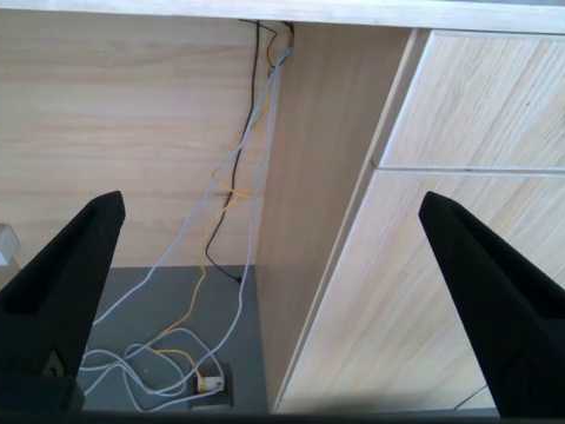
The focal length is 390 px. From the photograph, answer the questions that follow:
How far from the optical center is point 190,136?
842 millimetres

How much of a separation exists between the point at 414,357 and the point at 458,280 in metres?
0.65

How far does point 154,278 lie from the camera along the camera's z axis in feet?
3.62

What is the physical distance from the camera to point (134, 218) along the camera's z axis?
996 mm

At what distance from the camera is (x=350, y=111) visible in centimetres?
43.2

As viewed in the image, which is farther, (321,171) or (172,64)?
(172,64)

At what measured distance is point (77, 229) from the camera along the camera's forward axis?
0.312 feet

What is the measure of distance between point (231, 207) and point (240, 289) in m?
0.26

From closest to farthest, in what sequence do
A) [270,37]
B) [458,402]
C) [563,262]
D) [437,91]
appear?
1. [437,91]
2. [563,262]
3. [270,37]
4. [458,402]

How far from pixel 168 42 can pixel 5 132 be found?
0.41 m

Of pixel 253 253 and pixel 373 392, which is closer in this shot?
pixel 373 392

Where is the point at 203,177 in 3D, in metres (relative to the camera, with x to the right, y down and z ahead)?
(-0.194, -0.081, 0.926)

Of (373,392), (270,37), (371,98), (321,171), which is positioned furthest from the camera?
(373,392)

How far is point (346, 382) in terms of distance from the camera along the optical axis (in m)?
0.73

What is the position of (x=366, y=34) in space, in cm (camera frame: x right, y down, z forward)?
(8.0, -17.1, 38.8)

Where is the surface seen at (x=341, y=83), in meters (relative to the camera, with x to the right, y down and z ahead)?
(0.066, -0.145, 0.453)

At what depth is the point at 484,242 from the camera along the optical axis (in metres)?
0.10

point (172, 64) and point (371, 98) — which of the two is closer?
point (371, 98)

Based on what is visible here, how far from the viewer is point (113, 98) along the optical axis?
29.95 inches

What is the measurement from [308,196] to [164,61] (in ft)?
1.30

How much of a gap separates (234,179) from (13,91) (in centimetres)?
49.3

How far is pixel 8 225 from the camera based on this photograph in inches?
37.22

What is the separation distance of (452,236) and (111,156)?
0.87 metres
